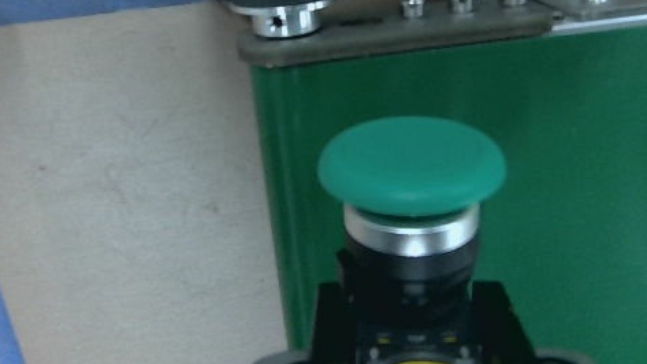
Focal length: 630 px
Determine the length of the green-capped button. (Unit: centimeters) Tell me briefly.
The longest measurement of the green-capped button is around 3.8 cm.

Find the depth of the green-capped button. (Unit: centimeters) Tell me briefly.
The camera is separated from the green-capped button by 12.8 cm.

